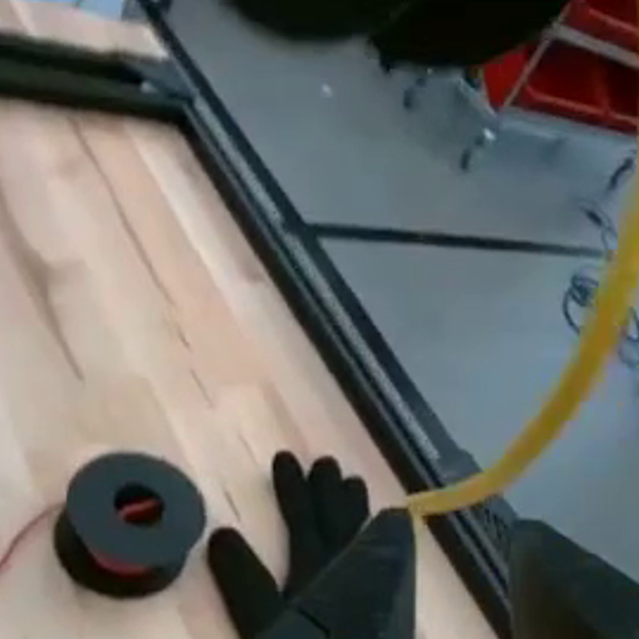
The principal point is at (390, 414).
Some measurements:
Question: Give three numbers, x, y, z, in mm: the position of the black glove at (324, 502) relative to the camera, with axes x right, y down, z forward.
Answer: (-41, 51, 459)

Question: how far is the black spool from the camera along each axis (x right, y down, z forward)? give three numbers in mm.
Answer: (-126, 53, 366)

